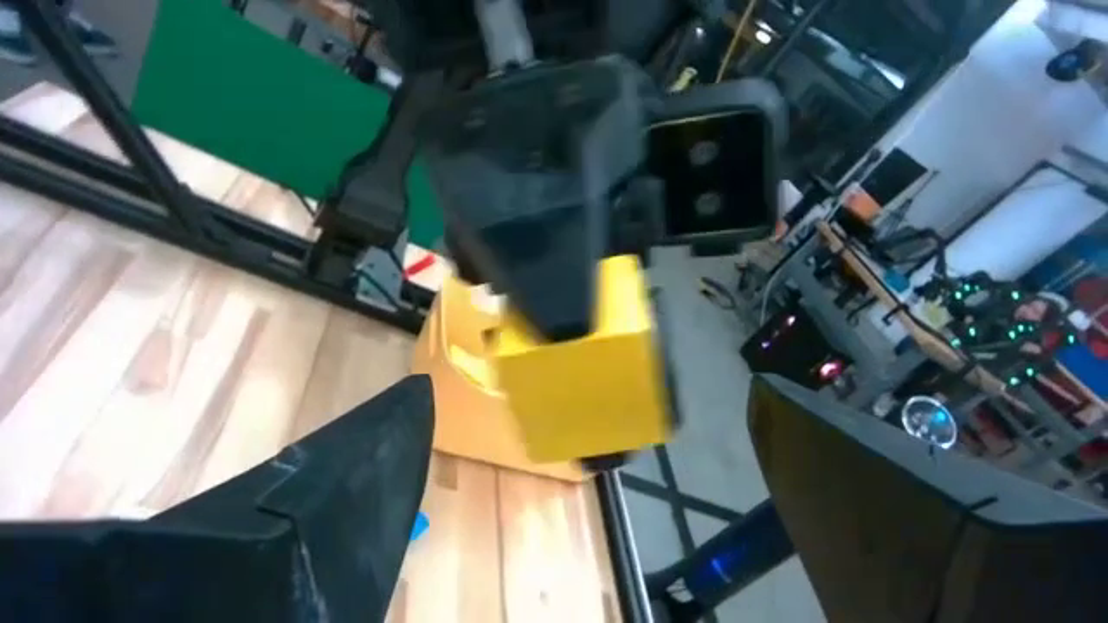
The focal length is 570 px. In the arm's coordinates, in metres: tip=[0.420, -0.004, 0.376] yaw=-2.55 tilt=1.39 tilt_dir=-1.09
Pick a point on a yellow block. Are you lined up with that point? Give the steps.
Yellow block: at (580, 367)
Spot straight below the gripper: (606, 403)
Gap right in the picture ≈ -0.009 m
Gap up in the picture ≈ 0.001 m
Picture right, in the arm's axes = (cos(yaw), sin(yaw)) = (cos(-2.55), sin(-2.55)) = (-0.830, -0.558)
Picture up, in the arm's axes = (-sin(yaw), cos(yaw)) = (0.558, -0.830)
Move = gap right · picture right + gap up · picture up = -0.009 · (-0.830, -0.558) + 0.001 · (0.558, -0.830) = (0.008, 0.004) m
Goal = tip + move = (0.420, -0.004) + (0.008, 0.004) = (0.428, 0.000) m
Distance to move = √(0.008² + 0.004²) = 0.009 m
Lined up (within 0.02 m)? 0.009 < 0.02, so yes
